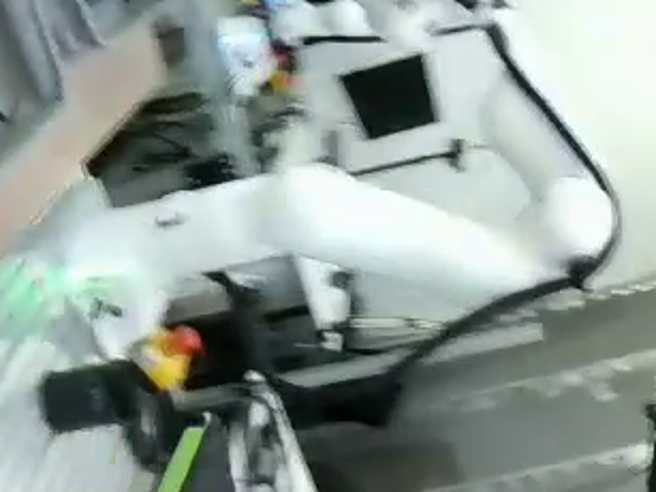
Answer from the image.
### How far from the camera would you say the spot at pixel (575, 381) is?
Somewhere near 142.3 inches.

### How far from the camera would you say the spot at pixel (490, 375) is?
Somewhere near 150.3 inches.

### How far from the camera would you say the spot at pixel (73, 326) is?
Somewhere near 39.3 inches.

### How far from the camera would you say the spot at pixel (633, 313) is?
Somewhere near 155.4 inches.

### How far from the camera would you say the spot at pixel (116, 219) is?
Somewhere near 40.4 inches.

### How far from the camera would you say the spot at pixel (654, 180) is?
Somewhere near 149.9 inches.

